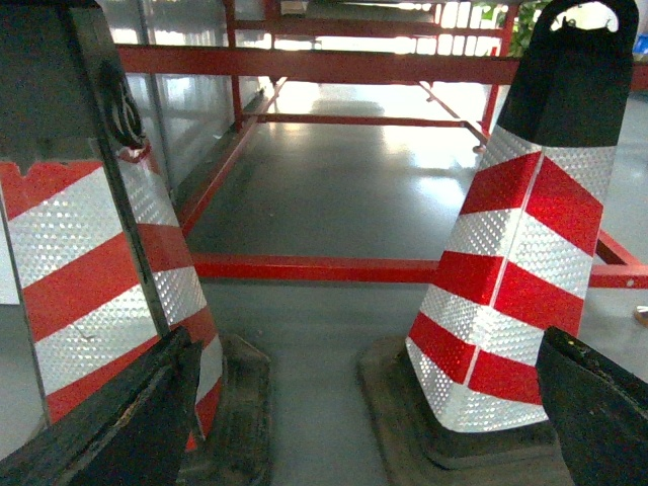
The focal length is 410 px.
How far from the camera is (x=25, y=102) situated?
344 millimetres

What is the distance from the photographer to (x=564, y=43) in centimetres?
41.7

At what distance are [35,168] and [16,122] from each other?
0.041 metres

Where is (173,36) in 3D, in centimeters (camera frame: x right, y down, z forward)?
(-49.9, -67.6, 126.6)

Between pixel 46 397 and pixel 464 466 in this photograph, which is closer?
pixel 46 397

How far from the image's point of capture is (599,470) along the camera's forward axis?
81 mm

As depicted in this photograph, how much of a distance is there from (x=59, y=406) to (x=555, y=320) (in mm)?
609

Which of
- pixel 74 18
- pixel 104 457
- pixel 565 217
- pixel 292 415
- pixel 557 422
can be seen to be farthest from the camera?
pixel 292 415

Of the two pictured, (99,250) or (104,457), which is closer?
(104,457)

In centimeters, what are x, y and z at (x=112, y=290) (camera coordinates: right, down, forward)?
(-22.7, 3.8, 41.8)

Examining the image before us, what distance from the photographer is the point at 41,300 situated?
1.351 feet

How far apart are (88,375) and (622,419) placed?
0.503 m

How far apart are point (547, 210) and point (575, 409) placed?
16.95 inches

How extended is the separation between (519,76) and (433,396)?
0.453 m

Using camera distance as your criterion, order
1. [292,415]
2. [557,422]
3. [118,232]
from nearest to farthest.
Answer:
1. [557,422]
2. [118,232]
3. [292,415]

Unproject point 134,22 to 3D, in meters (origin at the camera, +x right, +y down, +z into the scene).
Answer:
(-0.506, -0.586, 1.029)

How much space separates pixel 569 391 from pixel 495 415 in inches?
22.45

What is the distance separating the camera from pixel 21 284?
0.403m

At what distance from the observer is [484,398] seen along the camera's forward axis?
1.874 ft

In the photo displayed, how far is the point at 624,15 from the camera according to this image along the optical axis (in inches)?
15.91

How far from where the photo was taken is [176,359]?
0.091 metres

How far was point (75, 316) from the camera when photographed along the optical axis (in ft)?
1.384

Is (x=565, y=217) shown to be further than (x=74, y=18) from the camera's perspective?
Yes
